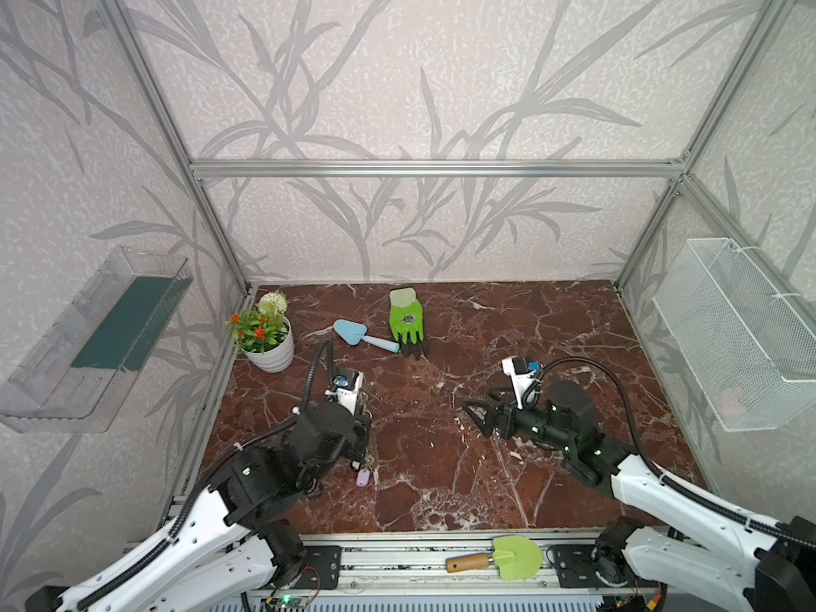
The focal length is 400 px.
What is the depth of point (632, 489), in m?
0.550
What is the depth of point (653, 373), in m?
1.040
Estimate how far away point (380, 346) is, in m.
1.071
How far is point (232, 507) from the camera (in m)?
0.457
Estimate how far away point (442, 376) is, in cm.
102.1
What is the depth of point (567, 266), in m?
1.235
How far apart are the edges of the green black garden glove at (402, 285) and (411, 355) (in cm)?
24.1
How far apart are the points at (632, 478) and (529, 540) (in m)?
0.327
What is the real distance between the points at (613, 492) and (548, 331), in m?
0.585
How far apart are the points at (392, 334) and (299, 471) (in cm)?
61.5
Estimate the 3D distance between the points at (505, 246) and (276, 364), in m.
0.721
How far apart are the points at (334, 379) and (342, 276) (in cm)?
72.0
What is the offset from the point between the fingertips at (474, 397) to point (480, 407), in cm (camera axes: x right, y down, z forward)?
-0.2, -0.1, -9.1
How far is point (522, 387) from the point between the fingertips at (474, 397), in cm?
11.0
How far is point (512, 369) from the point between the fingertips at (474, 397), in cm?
11.3
